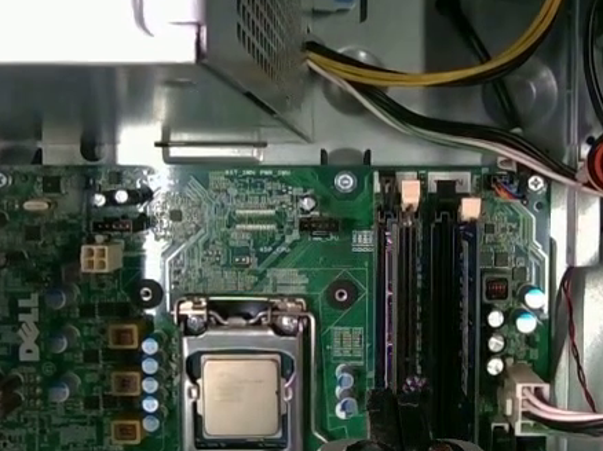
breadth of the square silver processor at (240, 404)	30 mm
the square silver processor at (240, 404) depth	206 mm
